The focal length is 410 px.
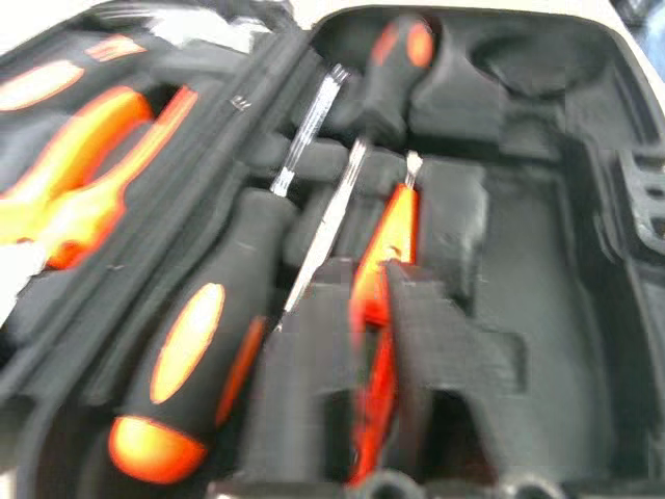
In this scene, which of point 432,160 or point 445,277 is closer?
point 445,277

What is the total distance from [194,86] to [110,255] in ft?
0.316

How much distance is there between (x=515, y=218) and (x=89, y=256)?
0.429 ft

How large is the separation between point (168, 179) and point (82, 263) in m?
0.036

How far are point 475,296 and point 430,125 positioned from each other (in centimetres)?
7.4

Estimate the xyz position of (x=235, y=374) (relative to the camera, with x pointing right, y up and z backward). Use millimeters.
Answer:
(-23, -30, -100)

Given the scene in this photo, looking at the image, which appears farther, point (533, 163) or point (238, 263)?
point (533, 163)

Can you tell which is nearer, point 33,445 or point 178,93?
point 33,445

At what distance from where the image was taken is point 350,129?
158mm

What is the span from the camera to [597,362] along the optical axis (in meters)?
0.101

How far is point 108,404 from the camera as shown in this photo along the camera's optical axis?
93 mm

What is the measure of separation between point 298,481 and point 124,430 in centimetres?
4.4

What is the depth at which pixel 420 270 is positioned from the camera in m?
0.128

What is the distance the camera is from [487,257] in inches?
4.92

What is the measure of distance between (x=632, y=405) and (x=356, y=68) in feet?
0.559

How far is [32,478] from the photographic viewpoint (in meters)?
0.080

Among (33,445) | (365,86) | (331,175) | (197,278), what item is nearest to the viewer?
(33,445)

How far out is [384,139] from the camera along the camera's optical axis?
0.154 metres

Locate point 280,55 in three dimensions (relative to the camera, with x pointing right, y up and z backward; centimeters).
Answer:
(-2.3, 8.8, -18.4)

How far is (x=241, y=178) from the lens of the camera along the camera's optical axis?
0.459 ft

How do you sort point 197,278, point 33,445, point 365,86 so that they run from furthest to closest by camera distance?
point 365,86 > point 197,278 > point 33,445

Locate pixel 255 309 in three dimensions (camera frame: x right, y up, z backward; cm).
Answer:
(-2.0, -1.5, -10.8)

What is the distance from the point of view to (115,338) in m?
0.101
